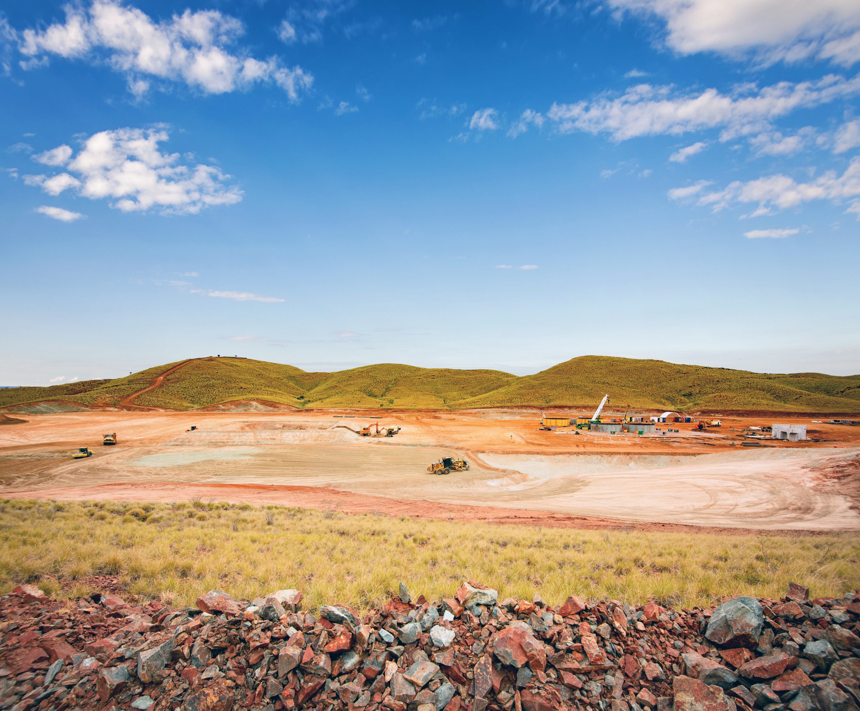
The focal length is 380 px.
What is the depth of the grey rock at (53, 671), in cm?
521.9
